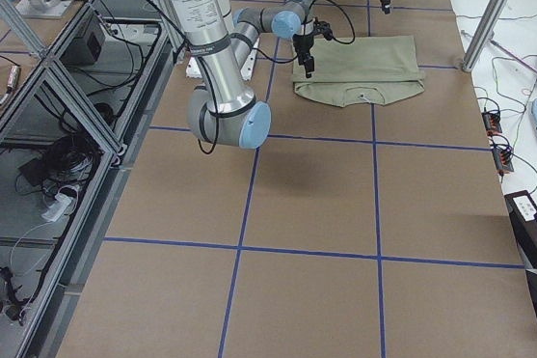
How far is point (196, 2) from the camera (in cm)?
66.8
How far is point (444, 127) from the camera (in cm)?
127.3
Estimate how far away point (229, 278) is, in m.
0.975
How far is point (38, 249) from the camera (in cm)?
174.7
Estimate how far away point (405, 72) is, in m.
1.405
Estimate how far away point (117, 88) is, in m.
2.355
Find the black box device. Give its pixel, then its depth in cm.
(88, 45), 241.9 cm
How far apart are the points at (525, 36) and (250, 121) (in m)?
1.588
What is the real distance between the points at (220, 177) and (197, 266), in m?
0.288
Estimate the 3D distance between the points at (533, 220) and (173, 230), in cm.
108.8
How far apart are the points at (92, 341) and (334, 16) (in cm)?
148.9
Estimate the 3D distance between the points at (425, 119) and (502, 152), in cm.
30.0
